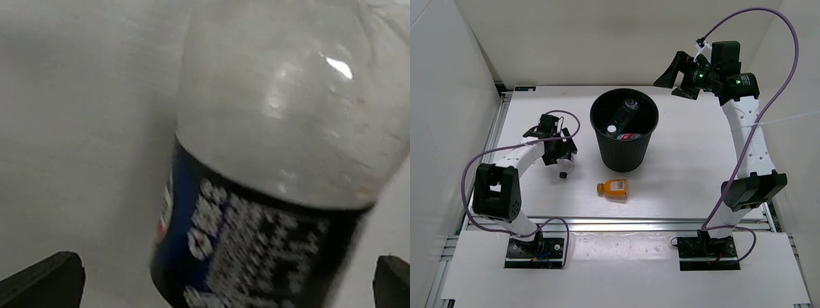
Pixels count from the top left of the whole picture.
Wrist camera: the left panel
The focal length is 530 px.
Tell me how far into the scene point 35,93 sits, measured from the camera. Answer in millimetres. Approximately 156 mm.
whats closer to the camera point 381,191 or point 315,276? Point 315,276.
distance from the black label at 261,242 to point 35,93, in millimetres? Approximately 81 mm.
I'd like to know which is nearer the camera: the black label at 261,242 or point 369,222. The black label at 261,242.
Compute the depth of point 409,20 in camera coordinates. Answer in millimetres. Approximately 165 mm.
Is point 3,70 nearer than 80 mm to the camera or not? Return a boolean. False
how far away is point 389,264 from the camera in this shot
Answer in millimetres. Approximately 131 mm.
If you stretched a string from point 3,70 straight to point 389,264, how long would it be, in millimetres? Approximately 116 mm.
